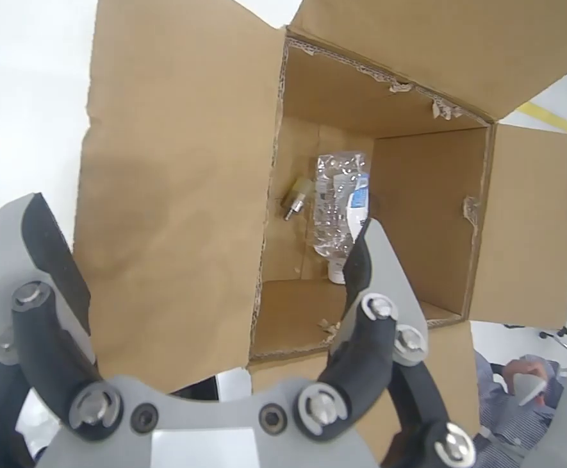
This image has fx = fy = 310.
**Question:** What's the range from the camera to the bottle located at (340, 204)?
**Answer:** Looks like 41.7 cm.

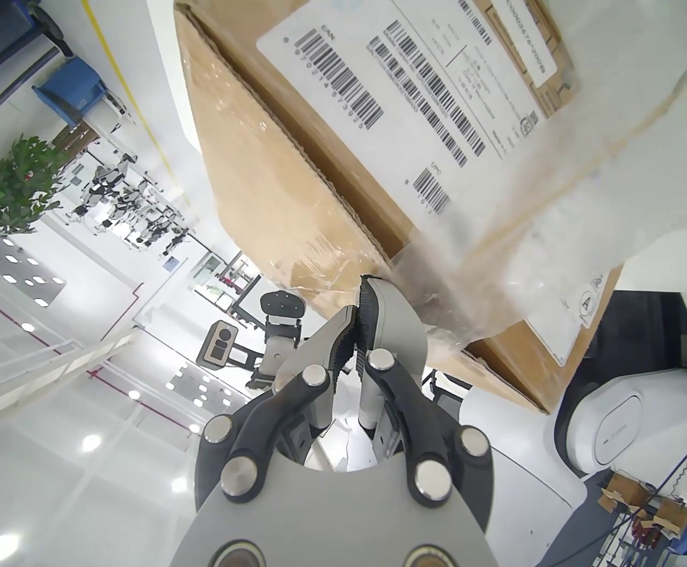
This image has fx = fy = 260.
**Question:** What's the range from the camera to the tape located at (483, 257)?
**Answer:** Looks like 10.7 cm.

